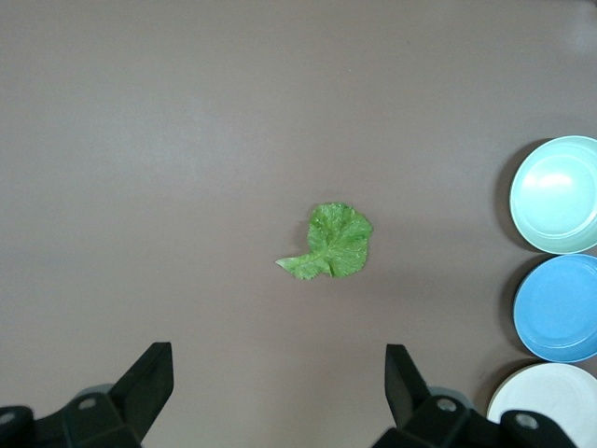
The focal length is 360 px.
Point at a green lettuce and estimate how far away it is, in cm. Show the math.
Position in the image: (339, 233)
Edges: (308, 279), (357, 212)
Size in pixels = √((357 - 308)² + (279 - 212)²) = 83 px
True size ≈ 14.3 cm
Depth = focal length · true size / size in pixels = 360 · 14.3 / 83 = 62.0 cm
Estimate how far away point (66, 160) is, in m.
0.602
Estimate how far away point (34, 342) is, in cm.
64.0
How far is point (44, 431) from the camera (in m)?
0.101
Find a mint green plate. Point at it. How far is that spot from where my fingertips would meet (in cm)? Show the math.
Where the fingertips would meet: at (278, 364), depth ≈ 16.4 cm
Mint green plate: at (554, 186), depth ≈ 61.7 cm
Ahead = object depth - fingertip depth = 61.7 - 16.4 = 45.3 cm
Right of the fingertips ≈ 44.6 cm
Down from the fingertips ≈ -13.4 cm
Total distance = √(ahead² + right² + down²) = √(45.3² + 44.6² + (-13.4)²) = 65.0 cm
